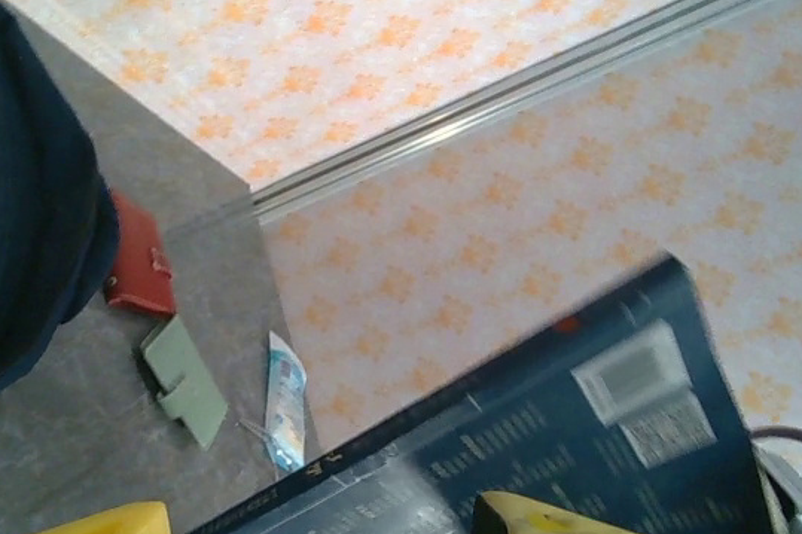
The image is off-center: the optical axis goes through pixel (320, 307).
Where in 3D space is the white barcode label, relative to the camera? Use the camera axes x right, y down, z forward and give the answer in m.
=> [0.087, 0.019, 0.166]
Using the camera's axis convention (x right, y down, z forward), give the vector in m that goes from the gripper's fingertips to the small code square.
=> [0.110, 0.003, 0.089]
